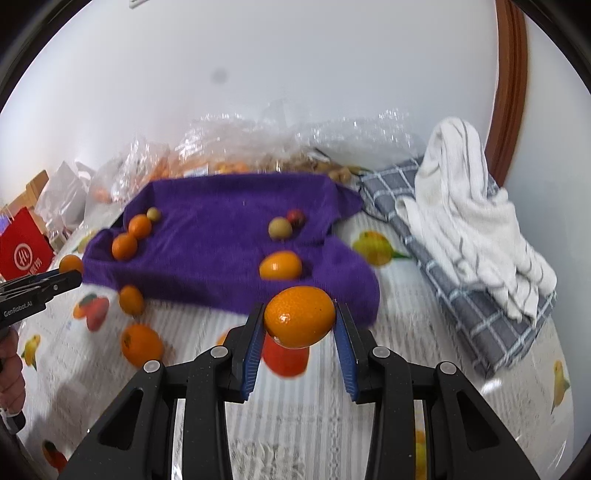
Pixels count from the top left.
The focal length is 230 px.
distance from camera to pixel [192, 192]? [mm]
346 mm

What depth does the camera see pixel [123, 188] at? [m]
0.341 m

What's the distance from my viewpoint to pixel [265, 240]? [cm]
27.3 cm

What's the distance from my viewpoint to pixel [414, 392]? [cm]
6.3 cm

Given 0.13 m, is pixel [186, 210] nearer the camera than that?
No

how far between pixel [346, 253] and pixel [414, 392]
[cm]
15.4 cm

